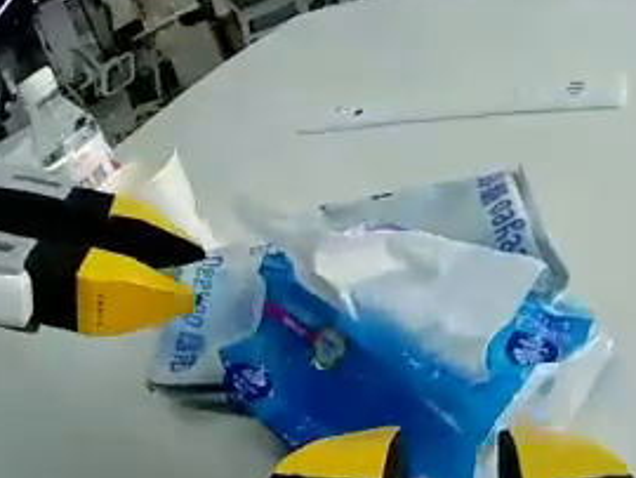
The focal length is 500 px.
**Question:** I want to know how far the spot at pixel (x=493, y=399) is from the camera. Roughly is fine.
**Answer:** 0.13 meters

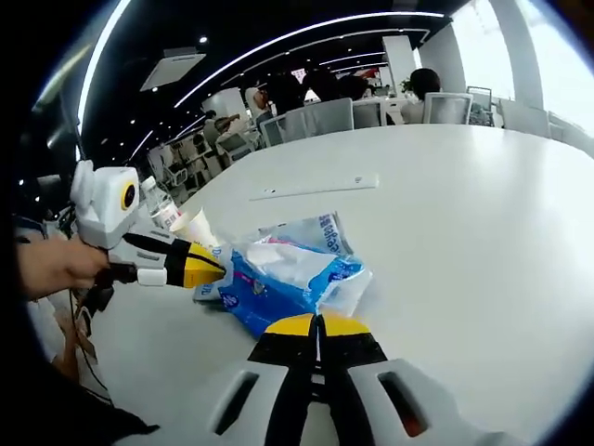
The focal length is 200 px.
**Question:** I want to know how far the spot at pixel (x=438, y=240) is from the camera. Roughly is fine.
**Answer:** 0.21 meters

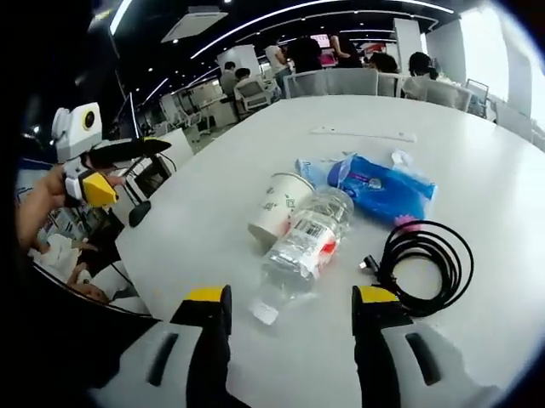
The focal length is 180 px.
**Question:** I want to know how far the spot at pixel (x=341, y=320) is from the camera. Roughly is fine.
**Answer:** 0.16 meters

